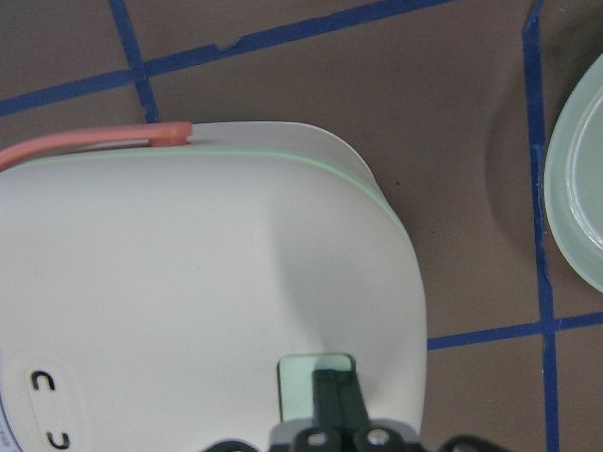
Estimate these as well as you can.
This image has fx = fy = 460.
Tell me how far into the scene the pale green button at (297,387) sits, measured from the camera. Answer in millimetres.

About 153 mm from the camera.

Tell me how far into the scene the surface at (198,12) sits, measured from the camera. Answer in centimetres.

The camera is 28.8 cm from the surface at (198,12).

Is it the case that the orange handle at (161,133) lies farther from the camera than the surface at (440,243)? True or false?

False.

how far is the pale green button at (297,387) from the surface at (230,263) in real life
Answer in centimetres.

Best guess: 4.7 cm.

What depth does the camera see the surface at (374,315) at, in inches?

About 6.0 in from the camera.

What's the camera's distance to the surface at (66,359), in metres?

That's 0.155 m.

